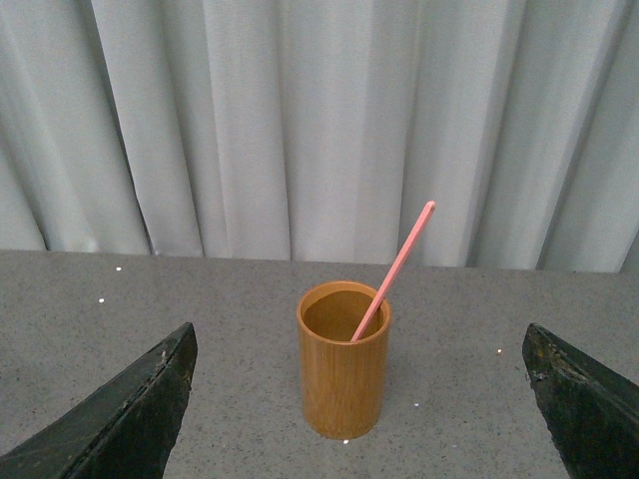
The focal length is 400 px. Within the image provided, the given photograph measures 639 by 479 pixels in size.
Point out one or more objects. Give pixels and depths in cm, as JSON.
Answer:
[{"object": "holder", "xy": [343, 361], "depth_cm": 32.2}]

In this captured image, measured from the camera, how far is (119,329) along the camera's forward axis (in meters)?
0.50

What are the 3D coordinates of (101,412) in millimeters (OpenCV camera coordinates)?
(-38, 29, 68)

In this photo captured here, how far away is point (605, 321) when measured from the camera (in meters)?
0.52

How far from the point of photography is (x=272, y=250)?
0.63 m

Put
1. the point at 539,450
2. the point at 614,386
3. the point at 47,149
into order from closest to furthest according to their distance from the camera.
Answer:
the point at 614,386
the point at 539,450
the point at 47,149

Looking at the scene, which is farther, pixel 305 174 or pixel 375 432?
pixel 305 174

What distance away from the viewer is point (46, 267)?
0.62 meters

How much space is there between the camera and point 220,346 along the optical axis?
1.569 ft

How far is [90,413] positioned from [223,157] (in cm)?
50.4

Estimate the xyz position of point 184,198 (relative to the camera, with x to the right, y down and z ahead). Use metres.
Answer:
(-0.202, -0.069, 0.592)

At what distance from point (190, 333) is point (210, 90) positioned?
496mm

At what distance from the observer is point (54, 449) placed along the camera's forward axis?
61mm

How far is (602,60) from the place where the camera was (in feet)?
1.55

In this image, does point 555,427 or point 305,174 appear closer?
point 555,427

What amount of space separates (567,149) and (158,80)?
21.48 inches

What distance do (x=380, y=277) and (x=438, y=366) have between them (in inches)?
6.93

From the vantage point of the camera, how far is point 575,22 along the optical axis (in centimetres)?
47.0
